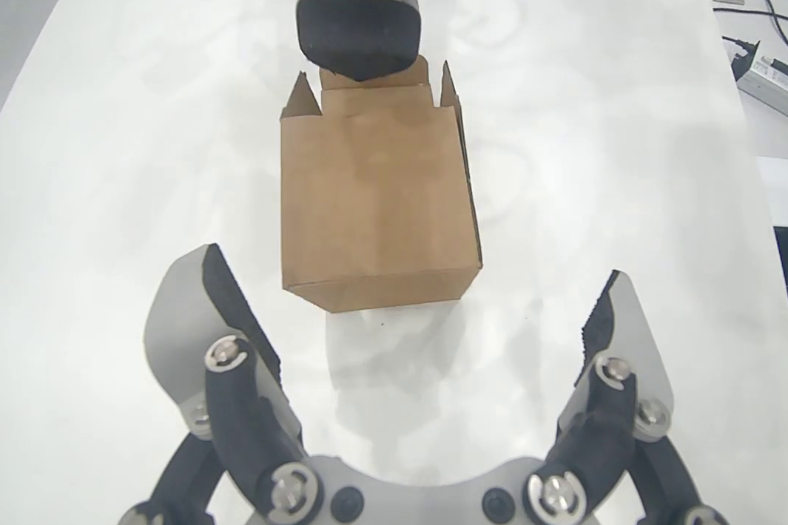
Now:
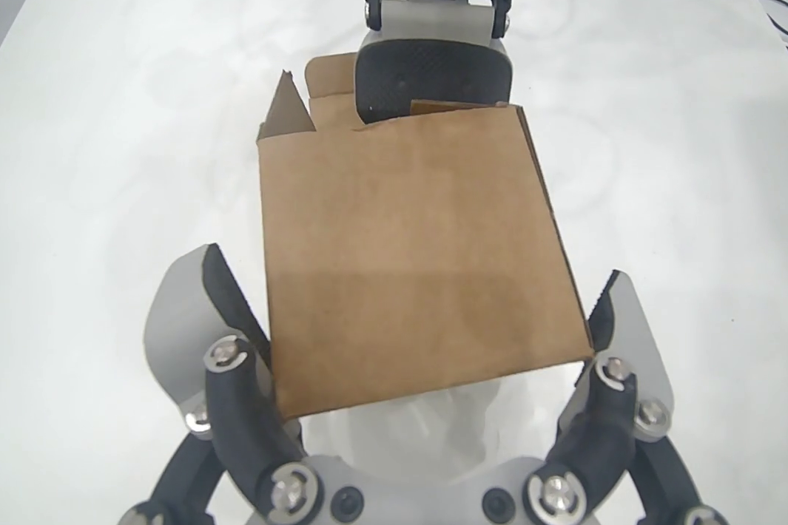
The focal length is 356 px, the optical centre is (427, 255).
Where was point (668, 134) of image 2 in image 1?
[603, 147]
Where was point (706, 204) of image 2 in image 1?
[622, 209]
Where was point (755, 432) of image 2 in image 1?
hidden
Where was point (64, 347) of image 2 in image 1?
[95, 266]
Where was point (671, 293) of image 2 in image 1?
[575, 277]
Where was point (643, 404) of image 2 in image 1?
on the gripper
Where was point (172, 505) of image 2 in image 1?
on the gripper
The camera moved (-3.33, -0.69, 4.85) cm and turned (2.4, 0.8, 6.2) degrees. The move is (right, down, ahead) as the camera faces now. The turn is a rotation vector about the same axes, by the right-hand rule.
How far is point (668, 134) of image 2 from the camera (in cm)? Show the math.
Match in image 1: (603, 147)
Lens distortion: too large to triangulate
Depth ~ 21.6 cm
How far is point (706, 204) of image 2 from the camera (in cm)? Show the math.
Match in image 1: (622, 209)
Lens distortion: too large to triangulate
Depth ~ 20.0 cm
